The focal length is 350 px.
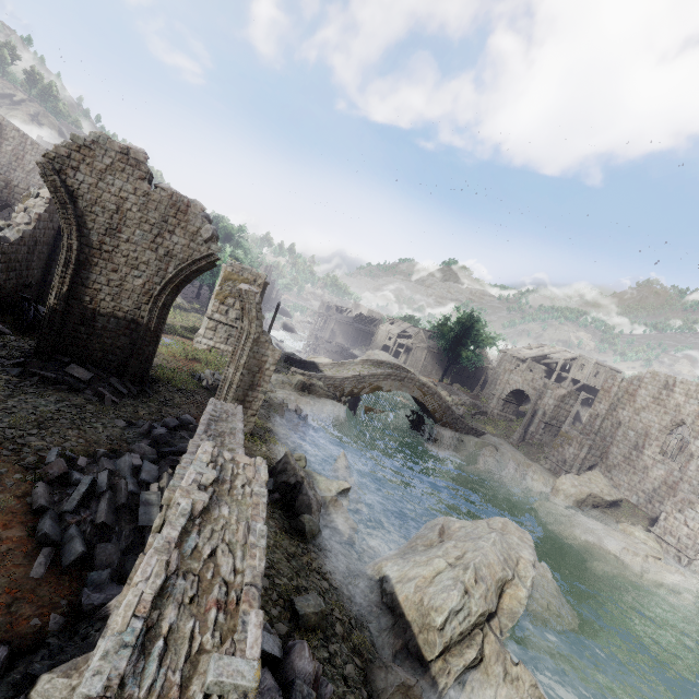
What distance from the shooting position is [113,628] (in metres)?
1.91

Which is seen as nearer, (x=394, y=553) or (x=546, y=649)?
(x=394, y=553)

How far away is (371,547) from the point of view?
12039mm

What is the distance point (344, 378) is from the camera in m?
28.2

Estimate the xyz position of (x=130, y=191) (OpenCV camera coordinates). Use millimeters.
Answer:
(-6975, -5027, 11133)

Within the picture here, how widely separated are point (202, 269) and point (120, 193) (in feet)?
10.5

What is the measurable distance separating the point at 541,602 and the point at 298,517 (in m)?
9.76

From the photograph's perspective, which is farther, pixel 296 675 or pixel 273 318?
pixel 273 318

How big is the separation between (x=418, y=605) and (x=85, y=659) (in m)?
6.75

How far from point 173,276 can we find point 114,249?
190 cm

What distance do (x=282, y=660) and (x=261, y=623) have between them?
4156 mm

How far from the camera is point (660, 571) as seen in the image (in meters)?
18.2

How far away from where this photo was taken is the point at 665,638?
1448cm

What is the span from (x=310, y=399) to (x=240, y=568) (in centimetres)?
2233

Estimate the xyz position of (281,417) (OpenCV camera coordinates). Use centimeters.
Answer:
(-381, 381, 1953)

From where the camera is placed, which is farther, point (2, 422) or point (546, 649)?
point (546, 649)

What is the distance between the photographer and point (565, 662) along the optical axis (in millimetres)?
11523

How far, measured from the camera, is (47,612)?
15.3 feet

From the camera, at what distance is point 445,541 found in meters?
10.9

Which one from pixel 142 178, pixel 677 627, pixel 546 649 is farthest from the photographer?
pixel 677 627

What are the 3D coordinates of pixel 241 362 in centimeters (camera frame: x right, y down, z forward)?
(-412, 48, 1338)

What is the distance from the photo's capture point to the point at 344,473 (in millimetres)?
16531

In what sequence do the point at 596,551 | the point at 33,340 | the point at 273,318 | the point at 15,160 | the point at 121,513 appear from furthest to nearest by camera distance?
the point at 15,160
the point at 273,318
the point at 596,551
the point at 33,340
the point at 121,513
